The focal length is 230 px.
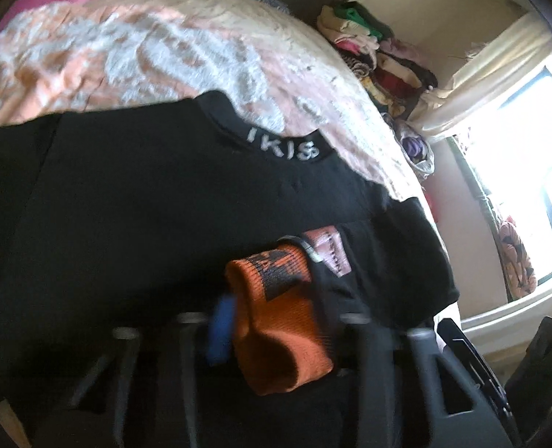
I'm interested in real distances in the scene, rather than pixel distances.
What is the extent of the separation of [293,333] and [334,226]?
0.424ft

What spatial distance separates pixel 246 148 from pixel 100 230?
0.400 feet

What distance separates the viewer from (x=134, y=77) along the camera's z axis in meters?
0.149

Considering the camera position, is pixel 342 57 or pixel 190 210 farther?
pixel 342 57

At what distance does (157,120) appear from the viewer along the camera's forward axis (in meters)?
0.127

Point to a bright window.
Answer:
[521,172]

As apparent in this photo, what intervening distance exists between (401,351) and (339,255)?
12.5cm

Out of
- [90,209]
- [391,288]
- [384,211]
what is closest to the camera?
[90,209]

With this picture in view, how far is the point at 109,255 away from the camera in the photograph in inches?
3.32

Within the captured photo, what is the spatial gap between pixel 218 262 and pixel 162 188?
5.4 centimetres

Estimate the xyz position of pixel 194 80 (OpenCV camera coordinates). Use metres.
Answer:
(-0.085, -0.152, 0.193)

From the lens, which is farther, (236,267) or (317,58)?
(317,58)

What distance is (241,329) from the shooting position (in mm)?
83

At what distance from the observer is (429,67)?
47.60 inches

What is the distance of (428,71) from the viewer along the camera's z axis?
123.4cm

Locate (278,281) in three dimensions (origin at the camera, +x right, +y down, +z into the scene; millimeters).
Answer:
(1, 27, 105)

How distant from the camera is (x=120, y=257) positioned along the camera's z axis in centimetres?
8.8

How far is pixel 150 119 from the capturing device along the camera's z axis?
0.408 ft
